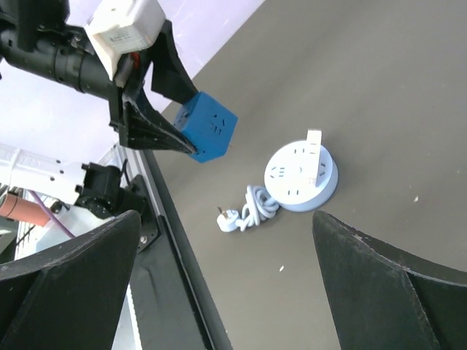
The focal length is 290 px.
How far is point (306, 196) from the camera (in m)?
0.38
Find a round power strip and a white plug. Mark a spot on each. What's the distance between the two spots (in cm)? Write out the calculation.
Round power strip: pixel (290, 168), depth ≈ 40.9 cm
White plug: pixel (228, 218), depth ≈ 44.6 cm
Gap across the image ≈ 11.9 cm
Depth gap = 44.6 − 40.9 = 3.7 cm
Total distance = √(gap across the image² + depth gap²) = √(11.9² + 3.7²) = 12.5 cm
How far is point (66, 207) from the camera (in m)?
0.85
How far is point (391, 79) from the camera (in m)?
0.41
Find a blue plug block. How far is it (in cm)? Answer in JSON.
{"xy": [206, 123], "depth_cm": 33.0}
